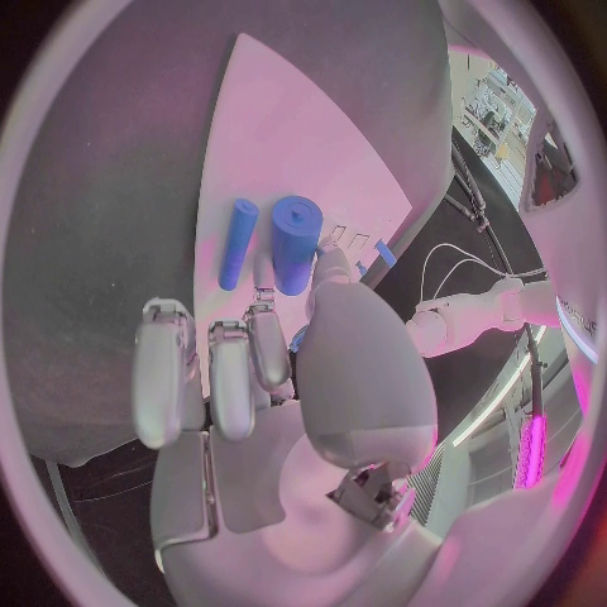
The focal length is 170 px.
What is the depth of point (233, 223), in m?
0.08
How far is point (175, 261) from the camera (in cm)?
8.9
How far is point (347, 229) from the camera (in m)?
0.16
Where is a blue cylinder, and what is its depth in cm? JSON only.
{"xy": [245, 214], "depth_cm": 8.1}
